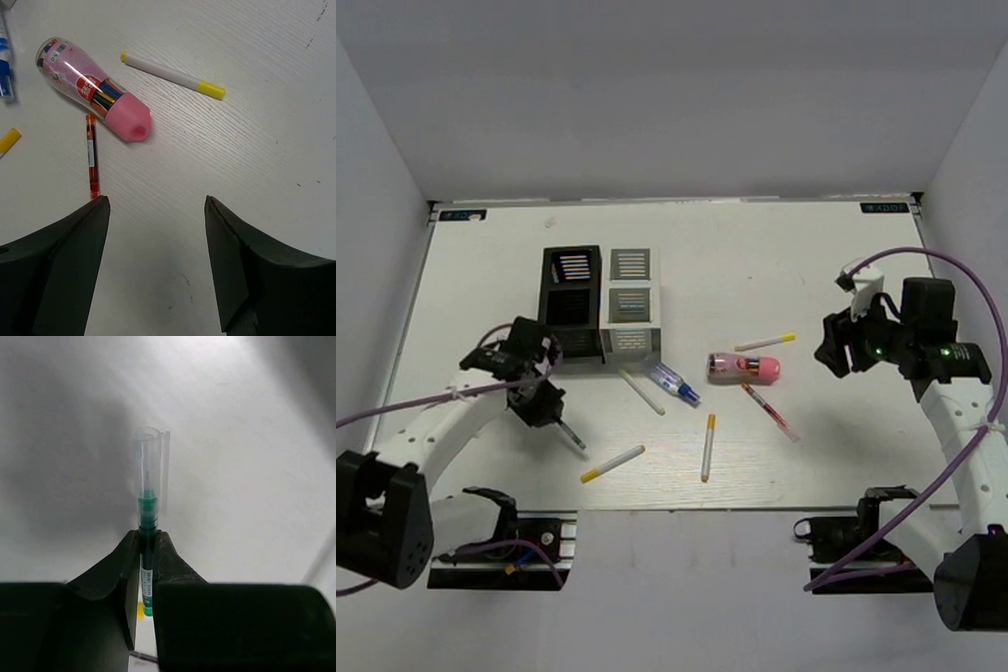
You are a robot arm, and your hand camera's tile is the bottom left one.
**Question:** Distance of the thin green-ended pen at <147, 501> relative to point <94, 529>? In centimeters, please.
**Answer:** About 5.8 centimeters.

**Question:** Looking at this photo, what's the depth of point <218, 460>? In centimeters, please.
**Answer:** 16.4 centimeters.

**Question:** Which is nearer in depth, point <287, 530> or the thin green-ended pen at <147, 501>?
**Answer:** The thin green-ended pen at <147, 501> is closer.

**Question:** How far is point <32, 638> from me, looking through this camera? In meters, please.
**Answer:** Roughly 0.030 meters.

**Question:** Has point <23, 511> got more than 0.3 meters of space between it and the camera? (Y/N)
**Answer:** N

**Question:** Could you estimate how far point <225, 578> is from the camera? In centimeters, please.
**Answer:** Estimated at 23.5 centimeters.

